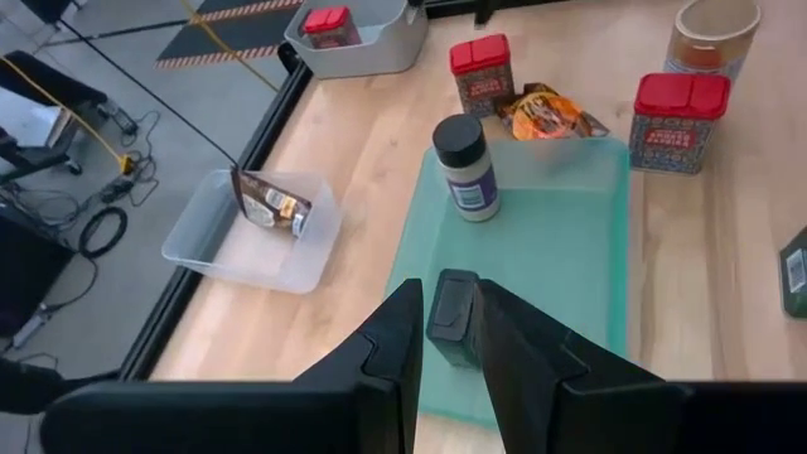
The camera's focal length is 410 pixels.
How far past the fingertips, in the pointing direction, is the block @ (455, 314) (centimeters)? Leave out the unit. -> 16.3
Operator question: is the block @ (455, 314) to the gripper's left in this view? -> no
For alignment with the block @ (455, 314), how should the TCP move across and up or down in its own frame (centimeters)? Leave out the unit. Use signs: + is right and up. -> [2.5, -10.4]
